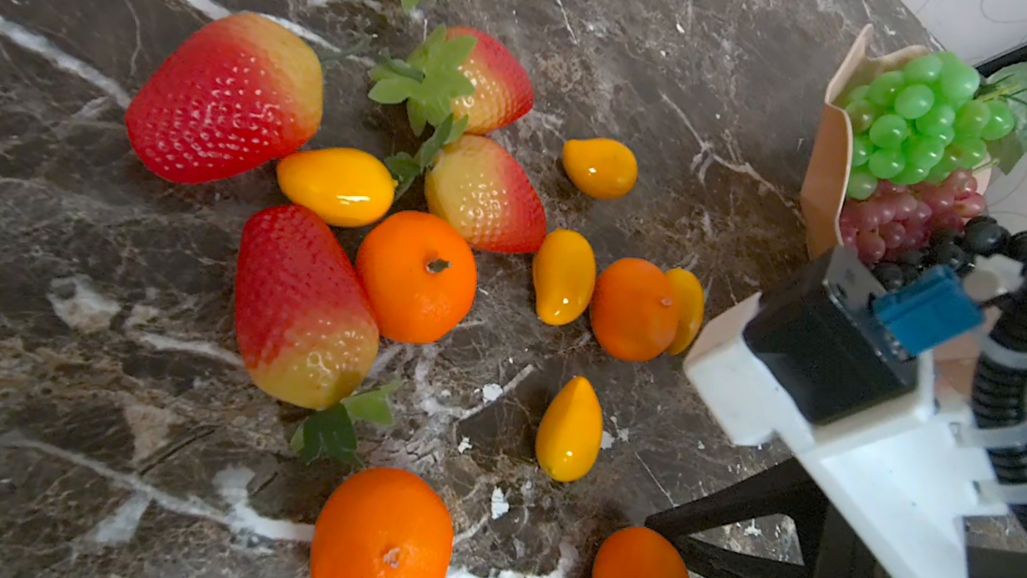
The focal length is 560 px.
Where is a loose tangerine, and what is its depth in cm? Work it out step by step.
Position in the image: (380, 550)
Opposite edges: (314, 536), (449, 563)
Size in the image = √((449 − 314)² + (563 − 536)²) = 138 px
Real size ≈ 4.1 cm
Depth = focal length × real size ÷ size in the image = 560 × 4.1 ÷ 138 = 16.6 cm
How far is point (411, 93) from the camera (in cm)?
21.2
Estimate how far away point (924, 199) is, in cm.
39.8
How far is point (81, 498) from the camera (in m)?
0.148
